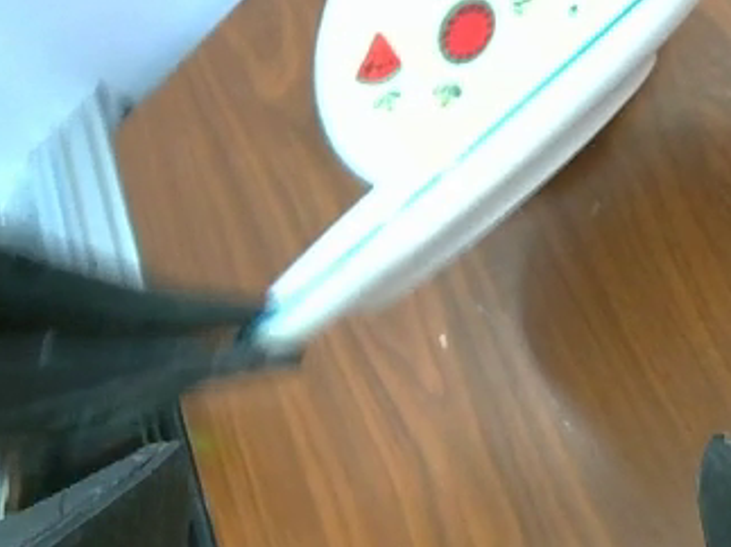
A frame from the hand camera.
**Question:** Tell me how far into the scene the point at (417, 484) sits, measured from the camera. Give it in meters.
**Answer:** 0.453 m

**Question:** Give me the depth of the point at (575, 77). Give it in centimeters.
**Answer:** 21.3 cm

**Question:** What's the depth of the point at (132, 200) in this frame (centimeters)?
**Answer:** 66.9 cm

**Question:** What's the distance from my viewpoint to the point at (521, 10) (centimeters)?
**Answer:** 46.4 cm

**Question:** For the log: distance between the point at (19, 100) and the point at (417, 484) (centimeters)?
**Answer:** 45.0 cm

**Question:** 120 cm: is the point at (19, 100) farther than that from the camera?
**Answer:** nope

